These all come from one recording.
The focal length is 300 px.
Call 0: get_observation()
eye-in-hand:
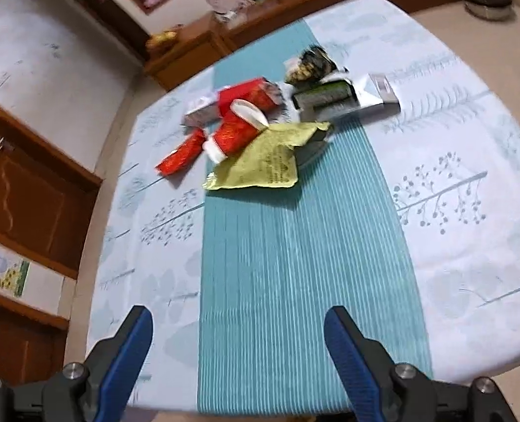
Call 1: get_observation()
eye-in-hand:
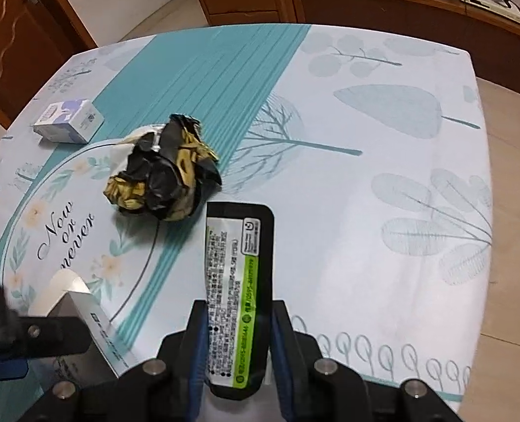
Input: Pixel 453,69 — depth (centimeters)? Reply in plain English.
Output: 21.6 cm from the camera.
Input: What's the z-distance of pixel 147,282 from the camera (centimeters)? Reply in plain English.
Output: Somewhere near 17.4 cm.
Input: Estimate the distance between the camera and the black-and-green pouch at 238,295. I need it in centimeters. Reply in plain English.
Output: The black-and-green pouch at 238,295 sits about 10.5 cm away.
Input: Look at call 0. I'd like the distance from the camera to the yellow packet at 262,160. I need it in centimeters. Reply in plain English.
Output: About 34.2 cm from the camera.
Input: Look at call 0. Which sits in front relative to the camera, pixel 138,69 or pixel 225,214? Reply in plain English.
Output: Closer: pixel 225,214
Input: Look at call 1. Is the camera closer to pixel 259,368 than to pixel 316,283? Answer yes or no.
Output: Yes.
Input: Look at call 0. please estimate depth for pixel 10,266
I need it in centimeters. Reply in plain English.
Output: Somewhere near 133.7 cm.
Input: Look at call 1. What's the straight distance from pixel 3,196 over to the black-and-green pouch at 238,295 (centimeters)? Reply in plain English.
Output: About 35.2 cm.
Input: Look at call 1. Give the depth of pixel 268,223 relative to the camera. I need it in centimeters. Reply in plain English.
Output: Somewhere near 10.8 cm.
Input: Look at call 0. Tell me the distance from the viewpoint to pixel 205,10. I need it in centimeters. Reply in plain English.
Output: I'd estimate 163.6 cm.
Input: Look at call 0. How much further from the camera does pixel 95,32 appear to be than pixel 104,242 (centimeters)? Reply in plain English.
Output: Roughly 209.1 cm.
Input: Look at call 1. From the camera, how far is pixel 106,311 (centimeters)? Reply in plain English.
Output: I'd estimate 16.8 cm.
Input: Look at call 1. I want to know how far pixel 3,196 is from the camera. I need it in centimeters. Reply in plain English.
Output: About 27.2 cm from the camera.
